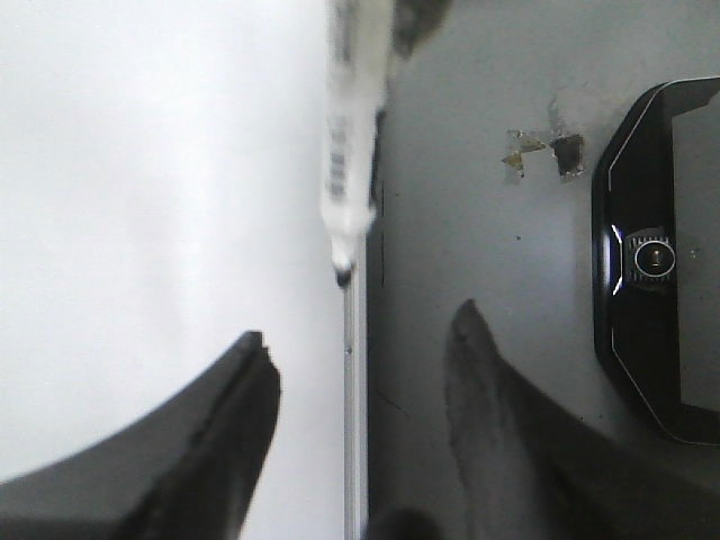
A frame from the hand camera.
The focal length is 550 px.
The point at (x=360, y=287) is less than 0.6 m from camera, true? yes
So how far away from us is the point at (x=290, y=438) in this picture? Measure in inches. about 12.8 in
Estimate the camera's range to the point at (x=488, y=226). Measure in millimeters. about 977 mm
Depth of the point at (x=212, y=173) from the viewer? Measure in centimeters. about 30.2 cm
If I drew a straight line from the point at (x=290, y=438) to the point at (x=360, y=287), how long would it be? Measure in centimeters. about 10.4 cm
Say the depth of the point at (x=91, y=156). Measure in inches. about 10.5 in
